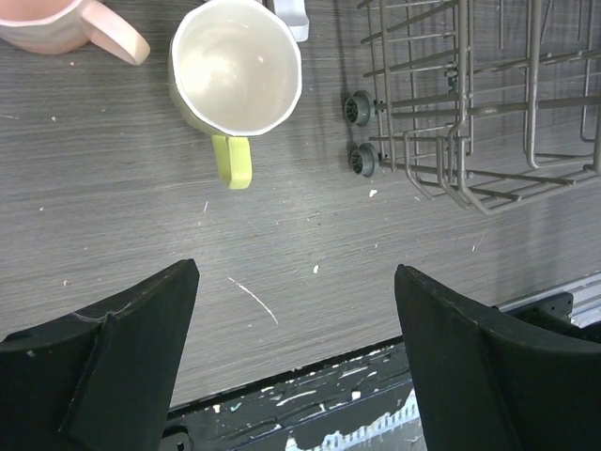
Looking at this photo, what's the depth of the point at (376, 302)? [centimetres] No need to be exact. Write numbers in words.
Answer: Forty-five centimetres
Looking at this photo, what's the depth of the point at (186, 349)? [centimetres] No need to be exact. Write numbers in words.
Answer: Thirty-seven centimetres
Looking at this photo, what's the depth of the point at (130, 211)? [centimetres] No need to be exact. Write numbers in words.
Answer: Thirty-two centimetres
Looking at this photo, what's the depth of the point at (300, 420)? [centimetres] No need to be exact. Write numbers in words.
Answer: Forty-four centimetres
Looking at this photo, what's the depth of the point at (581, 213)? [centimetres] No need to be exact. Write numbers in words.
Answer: Fifty-seven centimetres
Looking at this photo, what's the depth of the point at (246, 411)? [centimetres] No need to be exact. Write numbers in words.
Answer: Forty-one centimetres
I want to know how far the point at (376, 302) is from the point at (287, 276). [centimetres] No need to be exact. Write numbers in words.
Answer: Twelve centimetres
